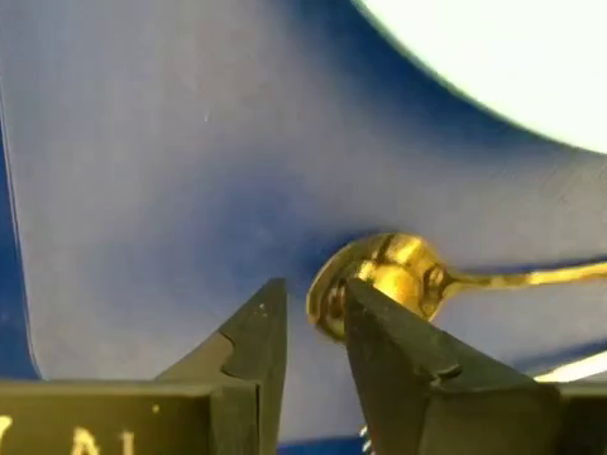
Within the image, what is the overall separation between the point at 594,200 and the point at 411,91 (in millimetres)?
80

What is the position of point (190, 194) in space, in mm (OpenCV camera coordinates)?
(-37, -11, 131)

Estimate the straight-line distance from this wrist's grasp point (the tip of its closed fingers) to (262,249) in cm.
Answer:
3.4

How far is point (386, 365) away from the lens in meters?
0.075

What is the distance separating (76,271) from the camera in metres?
0.127

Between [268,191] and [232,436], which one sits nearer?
[232,436]

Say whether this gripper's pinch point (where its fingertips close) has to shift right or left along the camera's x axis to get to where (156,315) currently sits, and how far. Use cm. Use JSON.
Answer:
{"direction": "left", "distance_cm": 5.2}

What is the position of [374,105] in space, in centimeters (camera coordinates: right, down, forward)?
(2.4, -4.1, 13.8)

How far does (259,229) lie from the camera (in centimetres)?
13.6

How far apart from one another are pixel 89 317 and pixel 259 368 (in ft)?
0.305

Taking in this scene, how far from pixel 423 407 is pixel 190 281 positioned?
0.299 feet

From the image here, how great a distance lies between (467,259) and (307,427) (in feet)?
0.269

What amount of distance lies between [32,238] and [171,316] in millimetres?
50

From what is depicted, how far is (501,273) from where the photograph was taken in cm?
15.1

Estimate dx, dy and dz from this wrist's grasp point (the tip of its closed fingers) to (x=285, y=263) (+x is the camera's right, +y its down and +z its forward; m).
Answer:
(-0.010, -0.008, 0.028)

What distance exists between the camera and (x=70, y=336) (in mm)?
128

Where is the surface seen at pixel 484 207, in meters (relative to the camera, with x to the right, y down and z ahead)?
(0.064, -0.007, 0.148)

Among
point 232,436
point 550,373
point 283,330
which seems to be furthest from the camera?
point 550,373

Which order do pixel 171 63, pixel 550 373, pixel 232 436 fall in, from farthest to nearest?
pixel 550 373 > pixel 171 63 > pixel 232 436

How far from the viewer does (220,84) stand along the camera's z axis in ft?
0.426

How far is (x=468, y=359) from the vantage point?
6.4 cm

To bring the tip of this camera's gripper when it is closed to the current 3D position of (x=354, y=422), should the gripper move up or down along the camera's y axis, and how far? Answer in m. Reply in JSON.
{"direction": "down", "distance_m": 0.050}

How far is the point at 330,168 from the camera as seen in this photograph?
5.43 inches

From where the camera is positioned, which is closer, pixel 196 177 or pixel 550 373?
pixel 196 177

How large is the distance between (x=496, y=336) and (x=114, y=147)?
0.148m

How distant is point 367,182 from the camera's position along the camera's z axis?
0.460 ft

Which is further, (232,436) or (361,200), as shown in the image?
(361,200)
